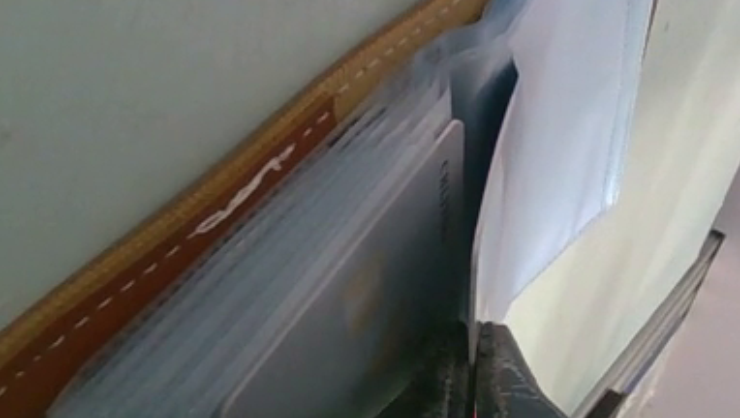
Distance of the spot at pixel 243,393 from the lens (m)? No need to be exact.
0.09 meters

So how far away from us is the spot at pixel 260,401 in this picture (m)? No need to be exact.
0.09 meters

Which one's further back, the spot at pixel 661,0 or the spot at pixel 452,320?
the spot at pixel 661,0

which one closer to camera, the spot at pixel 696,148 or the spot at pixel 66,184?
the spot at pixel 66,184

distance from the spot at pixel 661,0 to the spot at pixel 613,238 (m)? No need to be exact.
0.11 meters

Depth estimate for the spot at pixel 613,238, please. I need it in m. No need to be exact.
0.30 meters

